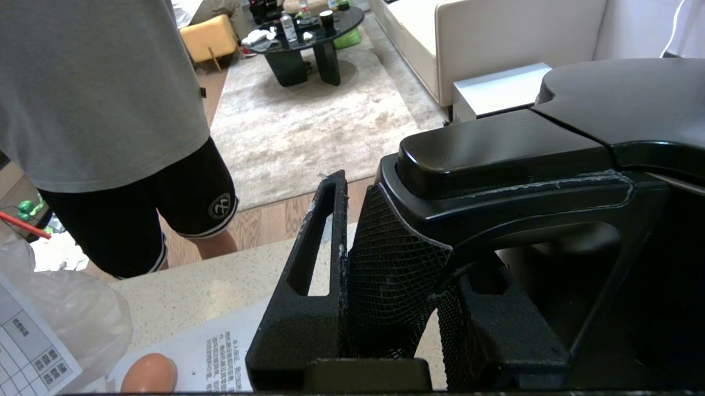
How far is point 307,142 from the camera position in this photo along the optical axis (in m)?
2.216

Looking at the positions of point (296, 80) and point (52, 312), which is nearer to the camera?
point (52, 312)

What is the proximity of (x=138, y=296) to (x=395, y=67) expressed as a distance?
2611mm

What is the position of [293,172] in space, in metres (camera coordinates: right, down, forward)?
(-0.338, -0.172, 2.003)

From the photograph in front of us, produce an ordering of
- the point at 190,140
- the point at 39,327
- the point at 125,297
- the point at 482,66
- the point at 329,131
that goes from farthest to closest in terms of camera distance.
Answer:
1. the point at 329,131
2. the point at 482,66
3. the point at 190,140
4. the point at 125,297
5. the point at 39,327

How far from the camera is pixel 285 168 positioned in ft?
6.743

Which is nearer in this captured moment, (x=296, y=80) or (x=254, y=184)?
(x=254, y=184)

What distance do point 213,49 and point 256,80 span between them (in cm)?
53.2

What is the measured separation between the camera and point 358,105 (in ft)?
7.981

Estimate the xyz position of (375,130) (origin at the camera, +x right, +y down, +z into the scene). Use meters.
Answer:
(0.135, -0.444, 2.170)

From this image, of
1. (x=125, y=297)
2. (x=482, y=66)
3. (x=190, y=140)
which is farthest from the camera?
(x=482, y=66)

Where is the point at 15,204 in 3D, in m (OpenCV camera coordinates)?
(-1.938, 0.006, 2.034)

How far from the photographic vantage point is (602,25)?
1742 mm

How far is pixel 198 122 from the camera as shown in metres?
0.710

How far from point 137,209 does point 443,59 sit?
1.506m

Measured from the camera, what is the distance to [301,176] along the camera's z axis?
6.435ft

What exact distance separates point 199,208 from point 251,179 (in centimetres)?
127.4

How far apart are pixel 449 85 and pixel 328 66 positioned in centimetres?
113.0

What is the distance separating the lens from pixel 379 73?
2.717m

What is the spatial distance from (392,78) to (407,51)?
273 mm

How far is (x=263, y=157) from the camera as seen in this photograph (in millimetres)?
2174

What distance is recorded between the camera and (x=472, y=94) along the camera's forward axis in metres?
1.706

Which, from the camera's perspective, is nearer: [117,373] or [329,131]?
[117,373]
